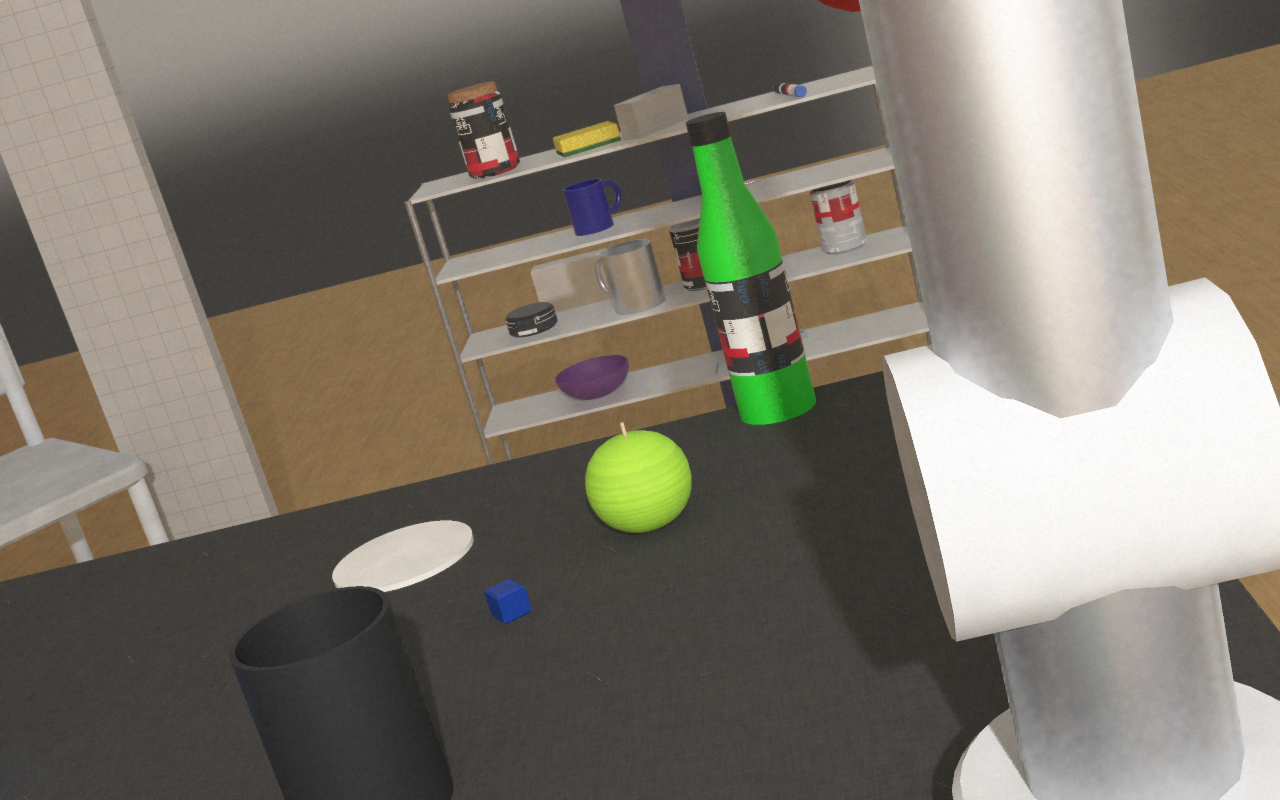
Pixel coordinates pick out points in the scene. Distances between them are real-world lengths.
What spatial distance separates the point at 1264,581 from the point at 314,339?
3.487 metres

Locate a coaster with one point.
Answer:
[404,556]

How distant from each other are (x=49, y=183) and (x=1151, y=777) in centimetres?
209.9

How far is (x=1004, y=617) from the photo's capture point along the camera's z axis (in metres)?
0.523

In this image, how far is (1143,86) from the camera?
5.228m

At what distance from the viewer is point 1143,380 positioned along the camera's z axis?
1.638ft

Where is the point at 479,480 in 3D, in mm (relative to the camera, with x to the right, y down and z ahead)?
(-127, 64, 1197)

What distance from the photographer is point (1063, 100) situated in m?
0.467

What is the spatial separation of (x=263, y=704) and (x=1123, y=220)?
0.449 m

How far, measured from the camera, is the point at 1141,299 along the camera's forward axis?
0.494 metres

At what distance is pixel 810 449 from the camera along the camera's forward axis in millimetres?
1074

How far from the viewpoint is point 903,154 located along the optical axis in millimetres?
502

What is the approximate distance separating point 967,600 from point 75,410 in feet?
15.588

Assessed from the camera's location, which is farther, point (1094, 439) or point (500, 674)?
point (500, 674)

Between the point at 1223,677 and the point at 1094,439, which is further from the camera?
the point at 1223,677

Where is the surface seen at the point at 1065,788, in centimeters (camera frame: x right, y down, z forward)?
(15.7, 14.3, 55.9)

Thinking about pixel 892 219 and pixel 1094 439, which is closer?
pixel 1094 439

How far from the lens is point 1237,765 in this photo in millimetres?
557
